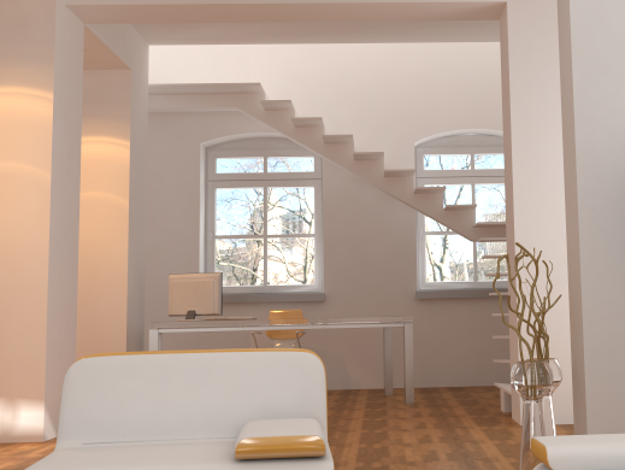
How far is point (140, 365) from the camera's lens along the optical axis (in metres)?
3.89

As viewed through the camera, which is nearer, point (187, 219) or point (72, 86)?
point (72, 86)

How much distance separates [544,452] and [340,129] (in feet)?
29.1

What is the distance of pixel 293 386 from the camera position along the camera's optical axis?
3.86 m

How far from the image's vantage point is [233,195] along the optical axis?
44.8ft

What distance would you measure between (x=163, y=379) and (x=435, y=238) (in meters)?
9.82

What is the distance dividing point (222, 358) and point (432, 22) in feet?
20.6

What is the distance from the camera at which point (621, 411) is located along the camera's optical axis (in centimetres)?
487

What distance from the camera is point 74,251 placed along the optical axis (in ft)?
26.2

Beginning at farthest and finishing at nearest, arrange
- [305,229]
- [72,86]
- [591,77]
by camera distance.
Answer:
[305,229] > [72,86] > [591,77]

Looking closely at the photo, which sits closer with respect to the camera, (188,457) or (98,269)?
(188,457)

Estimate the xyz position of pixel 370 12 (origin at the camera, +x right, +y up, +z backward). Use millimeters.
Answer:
(424, 1648, -7841)

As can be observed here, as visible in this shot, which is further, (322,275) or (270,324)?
(322,275)

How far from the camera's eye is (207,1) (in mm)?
7657

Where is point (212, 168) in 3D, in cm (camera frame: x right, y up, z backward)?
(-109, 74, -1191)

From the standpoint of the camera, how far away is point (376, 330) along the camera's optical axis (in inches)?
447

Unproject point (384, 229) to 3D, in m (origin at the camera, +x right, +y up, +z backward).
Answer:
(0.77, 0.06, -11.41)

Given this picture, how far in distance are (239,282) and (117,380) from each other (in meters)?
9.72

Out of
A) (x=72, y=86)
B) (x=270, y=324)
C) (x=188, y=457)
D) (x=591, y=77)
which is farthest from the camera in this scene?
(x=270, y=324)

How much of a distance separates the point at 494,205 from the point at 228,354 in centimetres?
991

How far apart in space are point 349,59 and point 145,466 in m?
8.75

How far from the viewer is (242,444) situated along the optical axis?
3.25 metres

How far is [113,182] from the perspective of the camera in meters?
9.68
